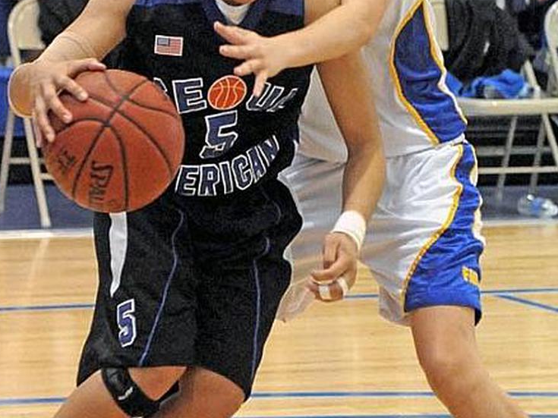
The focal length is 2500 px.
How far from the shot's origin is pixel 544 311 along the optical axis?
29.8 feet

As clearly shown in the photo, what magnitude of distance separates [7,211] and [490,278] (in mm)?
3795

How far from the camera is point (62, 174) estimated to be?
4.27 meters

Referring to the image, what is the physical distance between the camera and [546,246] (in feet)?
38.2

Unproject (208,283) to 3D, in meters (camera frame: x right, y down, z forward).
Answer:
(-0.14, 0.15, 4.96)

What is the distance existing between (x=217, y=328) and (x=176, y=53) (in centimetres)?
57

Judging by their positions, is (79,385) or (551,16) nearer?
(79,385)

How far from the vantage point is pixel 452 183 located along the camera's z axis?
549 centimetres

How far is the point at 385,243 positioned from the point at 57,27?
6.99 meters

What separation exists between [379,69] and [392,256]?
0.41m

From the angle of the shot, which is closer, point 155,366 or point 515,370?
point 155,366

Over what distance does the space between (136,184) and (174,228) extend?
2.09 ft

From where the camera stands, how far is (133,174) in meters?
4.25

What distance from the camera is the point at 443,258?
5.29 m

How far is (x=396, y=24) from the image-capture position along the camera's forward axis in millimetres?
5438

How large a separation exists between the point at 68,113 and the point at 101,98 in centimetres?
9

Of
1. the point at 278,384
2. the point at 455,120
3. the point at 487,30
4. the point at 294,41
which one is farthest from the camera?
the point at 487,30

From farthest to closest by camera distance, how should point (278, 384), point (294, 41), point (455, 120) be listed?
point (278, 384) > point (455, 120) > point (294, 41)

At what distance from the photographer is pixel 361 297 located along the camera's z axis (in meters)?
9.68

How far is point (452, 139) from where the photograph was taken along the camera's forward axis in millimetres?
5618

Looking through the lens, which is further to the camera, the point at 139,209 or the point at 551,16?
the point at 551,16

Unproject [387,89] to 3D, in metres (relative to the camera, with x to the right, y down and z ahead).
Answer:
(0.24, -0.26, 5.50)

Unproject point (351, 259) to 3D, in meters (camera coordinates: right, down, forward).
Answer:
(0.13, 0.09, 4.68)
